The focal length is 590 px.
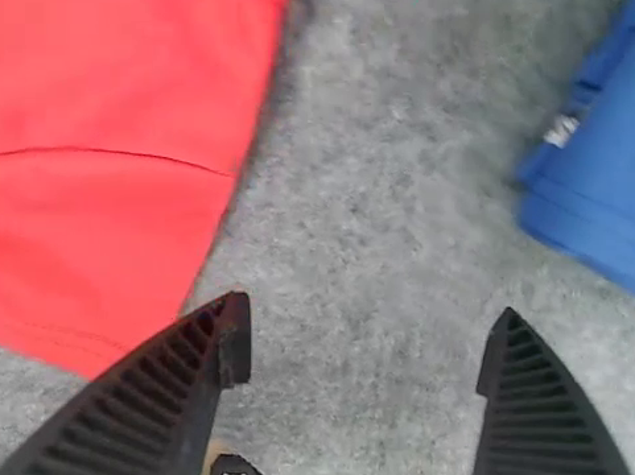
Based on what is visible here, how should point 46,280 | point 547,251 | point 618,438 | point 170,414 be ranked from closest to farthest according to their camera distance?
point 170,414 < point 46,280 < point 547,251 < point 618,438

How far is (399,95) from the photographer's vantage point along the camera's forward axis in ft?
0.68

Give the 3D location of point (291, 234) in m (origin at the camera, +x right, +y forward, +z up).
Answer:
(-0.010, 0.223, 0.001)

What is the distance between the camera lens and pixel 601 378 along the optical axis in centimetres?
25.3

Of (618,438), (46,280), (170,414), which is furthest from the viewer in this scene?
(618,438)

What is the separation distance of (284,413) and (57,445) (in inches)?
6.75

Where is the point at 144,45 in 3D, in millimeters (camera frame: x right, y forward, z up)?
(-53, 180, 59)

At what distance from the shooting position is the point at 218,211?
0.20 meters

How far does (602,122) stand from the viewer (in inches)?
7.43

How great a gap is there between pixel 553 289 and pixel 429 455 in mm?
87

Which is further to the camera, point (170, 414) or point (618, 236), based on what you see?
point (618, 236)

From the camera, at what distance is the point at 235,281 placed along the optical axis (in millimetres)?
228

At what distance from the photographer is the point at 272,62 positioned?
7.90 inches

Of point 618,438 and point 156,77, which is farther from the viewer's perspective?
point 618,438

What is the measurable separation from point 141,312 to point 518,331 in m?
0.15

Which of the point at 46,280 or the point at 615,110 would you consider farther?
the point at 46,280

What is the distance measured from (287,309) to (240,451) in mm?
68

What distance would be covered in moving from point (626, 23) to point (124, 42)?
0.16 metres

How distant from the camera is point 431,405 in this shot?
251 mm

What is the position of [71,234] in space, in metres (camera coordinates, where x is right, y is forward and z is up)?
(-0.085, 0.203, 0.001)

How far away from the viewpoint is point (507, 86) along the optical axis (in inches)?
8.22

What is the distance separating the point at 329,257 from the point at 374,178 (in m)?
0.04

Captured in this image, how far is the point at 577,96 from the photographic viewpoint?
202 millimetres
